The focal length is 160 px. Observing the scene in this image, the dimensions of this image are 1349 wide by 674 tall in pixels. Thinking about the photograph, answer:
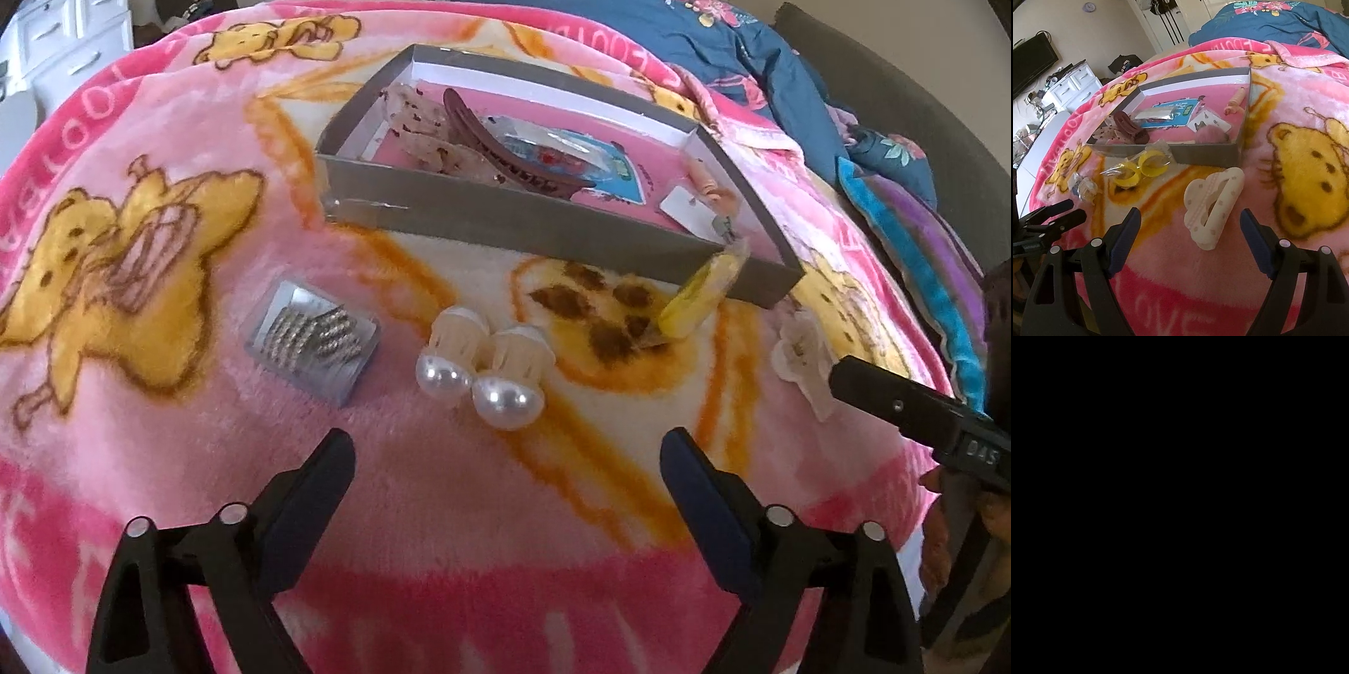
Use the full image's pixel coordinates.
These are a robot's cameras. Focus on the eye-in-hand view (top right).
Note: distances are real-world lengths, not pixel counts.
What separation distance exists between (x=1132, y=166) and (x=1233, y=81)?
0.886 feet

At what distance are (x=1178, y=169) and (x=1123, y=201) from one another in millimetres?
86

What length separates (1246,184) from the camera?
153mm

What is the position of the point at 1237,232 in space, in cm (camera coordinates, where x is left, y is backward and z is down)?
(-5.0, -12.5, 5.7)

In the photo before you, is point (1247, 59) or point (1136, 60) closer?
point (1247, 59)

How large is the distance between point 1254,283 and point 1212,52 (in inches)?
22.61

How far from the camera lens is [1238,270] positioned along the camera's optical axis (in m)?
0.104

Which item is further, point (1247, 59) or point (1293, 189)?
point (1247, 59)

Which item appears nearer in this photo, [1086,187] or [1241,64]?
[1086,187]

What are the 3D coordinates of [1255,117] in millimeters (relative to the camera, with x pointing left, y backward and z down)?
(-111, -210, -75)

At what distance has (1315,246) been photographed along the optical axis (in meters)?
0.084

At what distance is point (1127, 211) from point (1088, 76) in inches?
66.25

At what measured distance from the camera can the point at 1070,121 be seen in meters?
0.501

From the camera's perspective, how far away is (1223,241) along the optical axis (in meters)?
0.125

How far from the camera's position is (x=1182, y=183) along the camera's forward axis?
0.184 m

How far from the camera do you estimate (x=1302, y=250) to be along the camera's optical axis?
0.193 ft

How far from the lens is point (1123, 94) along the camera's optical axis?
512mm
